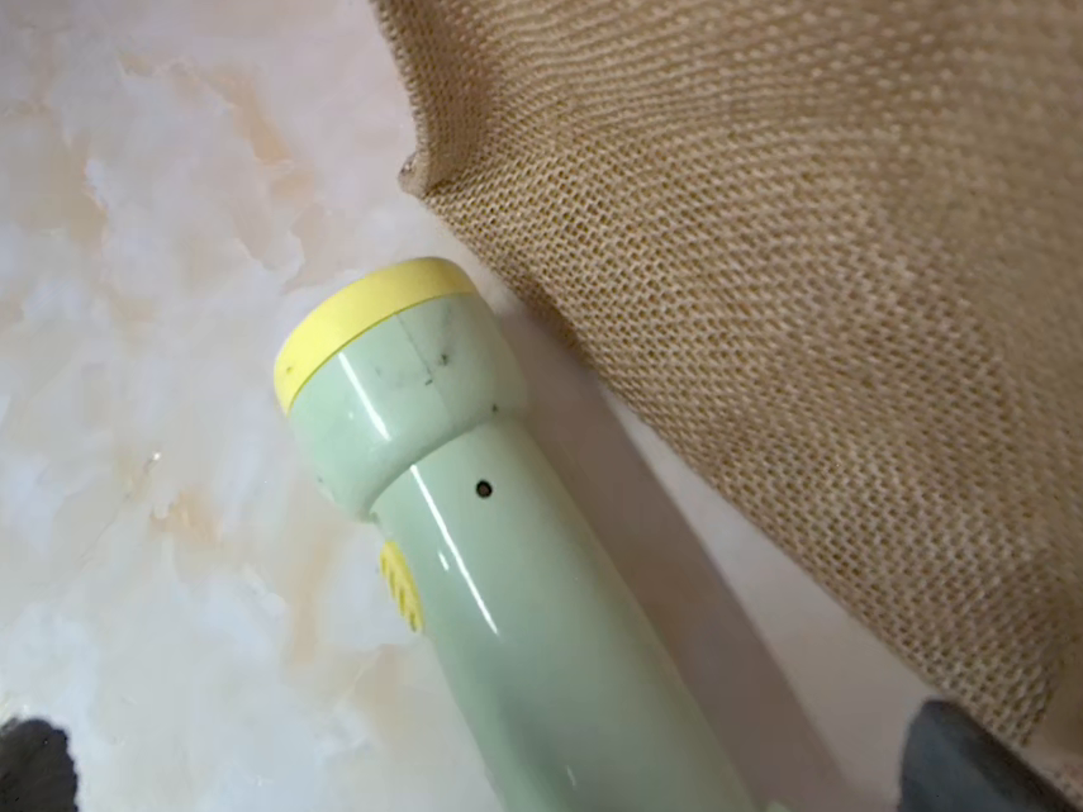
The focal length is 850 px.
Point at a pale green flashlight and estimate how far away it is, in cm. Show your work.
Location: (526, 628)
Opposite edges: (454, 698), (630, 593)
Span in pixels = √((630 - 454)² + (698 - 593)²) = 205 px
Actual span ≈ 3.4 cm
Depth = focal length · actual span / span in pixels = 850 · 3.4 / 205 = 14.1 cm
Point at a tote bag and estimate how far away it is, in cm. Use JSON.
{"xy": [1013, 77], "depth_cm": 8.2}
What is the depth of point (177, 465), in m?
0.20
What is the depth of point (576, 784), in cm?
13.4
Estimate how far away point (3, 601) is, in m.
0.19
